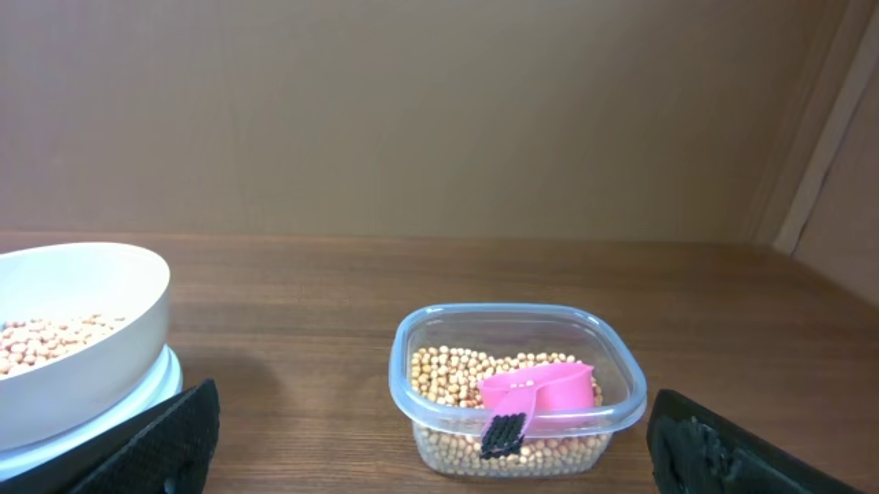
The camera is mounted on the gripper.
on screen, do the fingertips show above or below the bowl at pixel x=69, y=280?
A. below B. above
A

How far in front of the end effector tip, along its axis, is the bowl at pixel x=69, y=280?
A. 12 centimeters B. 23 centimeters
B

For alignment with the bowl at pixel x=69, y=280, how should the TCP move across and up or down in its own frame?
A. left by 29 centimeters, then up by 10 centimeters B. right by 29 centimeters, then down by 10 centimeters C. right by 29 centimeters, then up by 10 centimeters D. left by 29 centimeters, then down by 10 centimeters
D

